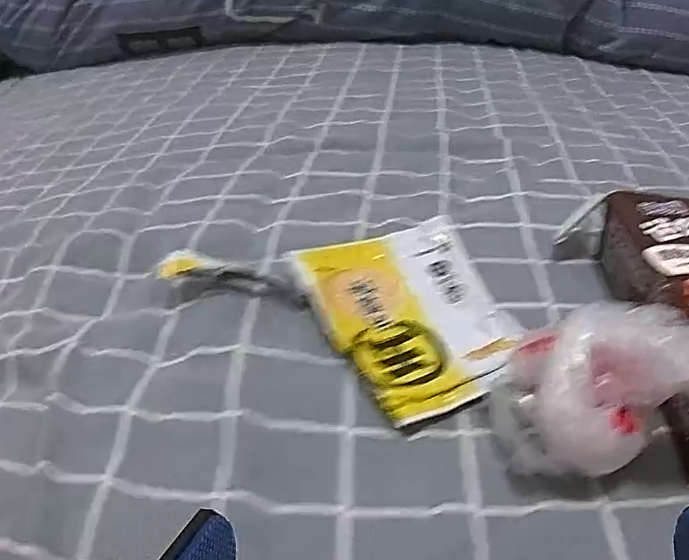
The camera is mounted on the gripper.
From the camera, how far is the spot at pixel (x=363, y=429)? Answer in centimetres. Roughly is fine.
21 centimetres.
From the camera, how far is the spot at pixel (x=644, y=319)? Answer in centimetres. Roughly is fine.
16 centimetres.
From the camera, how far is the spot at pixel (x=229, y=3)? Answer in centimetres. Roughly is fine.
72 centimetres.
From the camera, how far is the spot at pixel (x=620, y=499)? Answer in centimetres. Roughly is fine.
17 centimetres.
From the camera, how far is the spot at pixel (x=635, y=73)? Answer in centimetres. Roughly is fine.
65 centimetres.
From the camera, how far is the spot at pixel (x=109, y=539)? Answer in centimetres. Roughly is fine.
17 centimetres.
